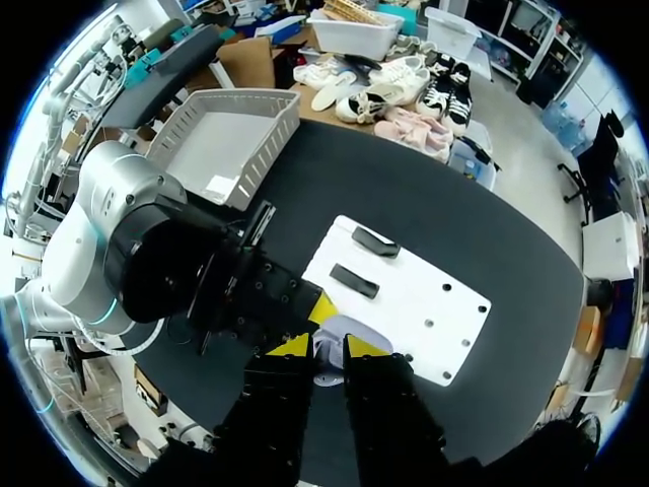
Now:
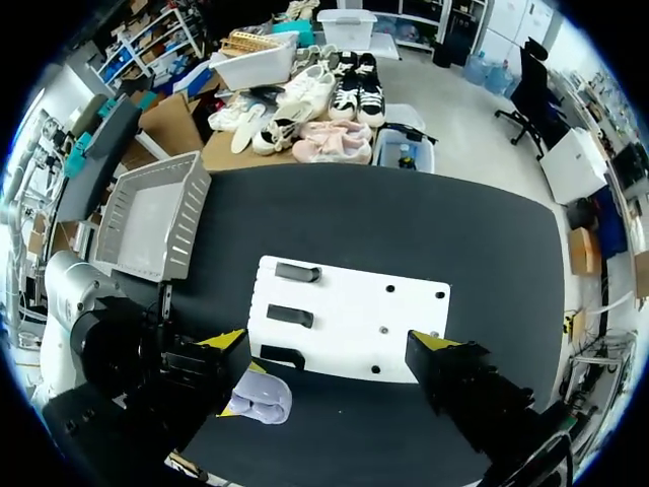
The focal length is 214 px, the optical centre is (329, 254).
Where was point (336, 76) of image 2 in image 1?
[431, 74]
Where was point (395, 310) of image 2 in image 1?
[443, 309]
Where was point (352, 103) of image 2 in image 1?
[441, 105]
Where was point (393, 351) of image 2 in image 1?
[430, 346]
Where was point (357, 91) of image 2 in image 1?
[448, 96]
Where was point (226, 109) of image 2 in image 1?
[315, 65]
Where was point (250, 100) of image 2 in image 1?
[343, 66]
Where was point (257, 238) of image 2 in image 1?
[333, 196]
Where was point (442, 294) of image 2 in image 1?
[484, 309]
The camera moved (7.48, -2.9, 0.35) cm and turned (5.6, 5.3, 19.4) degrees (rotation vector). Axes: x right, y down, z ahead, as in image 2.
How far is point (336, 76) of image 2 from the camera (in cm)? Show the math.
In image 1: (431, 74)
Lens distortion: too large to triangulate
Estimated depth: about 69.9 cm
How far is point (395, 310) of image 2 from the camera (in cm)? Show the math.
In image 1: (443, 309)
Lens distortion: too large to triangulate
Estimated depth: about 29.1 cm
